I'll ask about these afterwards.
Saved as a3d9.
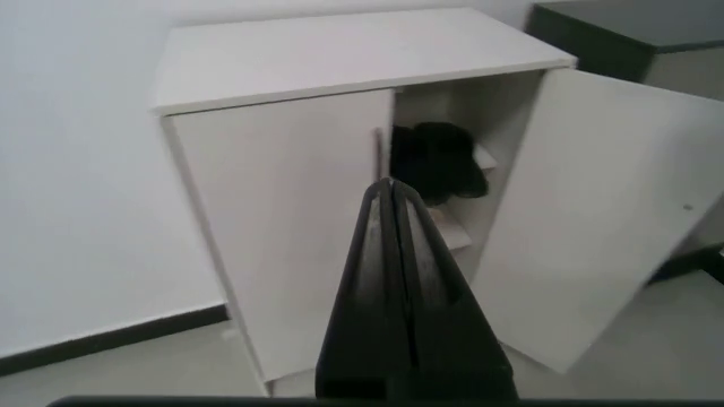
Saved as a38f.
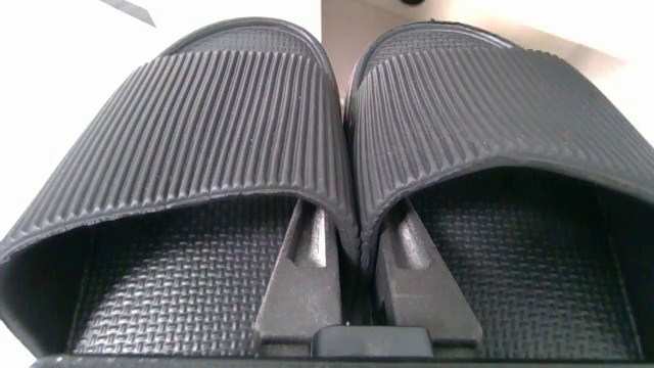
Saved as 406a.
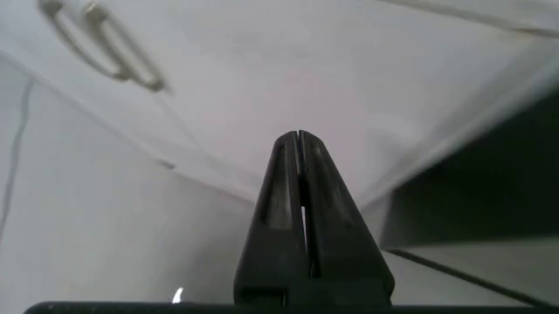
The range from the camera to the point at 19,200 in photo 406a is one hundred five centimetres.
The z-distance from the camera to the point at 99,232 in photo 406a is ninety-eight centimetres.
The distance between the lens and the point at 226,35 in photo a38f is thirteen centimetres.
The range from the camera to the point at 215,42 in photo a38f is thirteen centimetres.
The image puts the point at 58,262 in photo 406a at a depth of ninety-eight centimetres.
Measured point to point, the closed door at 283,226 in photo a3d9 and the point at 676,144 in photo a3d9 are fifty-three centimetres apart.
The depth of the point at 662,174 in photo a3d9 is fifty-one centimetres.
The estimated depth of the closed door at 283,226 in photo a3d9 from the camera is fifty-three centimetres.
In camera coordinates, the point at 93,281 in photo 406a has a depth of ninety-five centimetres.
